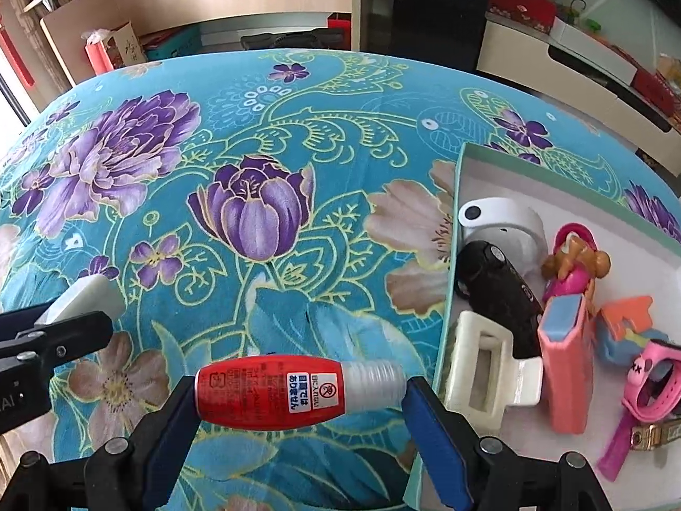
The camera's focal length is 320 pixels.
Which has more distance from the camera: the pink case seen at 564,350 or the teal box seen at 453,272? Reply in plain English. That would be the teal box.
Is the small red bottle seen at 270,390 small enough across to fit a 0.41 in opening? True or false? False
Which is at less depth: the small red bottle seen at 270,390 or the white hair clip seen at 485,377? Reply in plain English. The small red bottle, by the look of it.
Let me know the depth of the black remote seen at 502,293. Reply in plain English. It's about 5.6 in away.
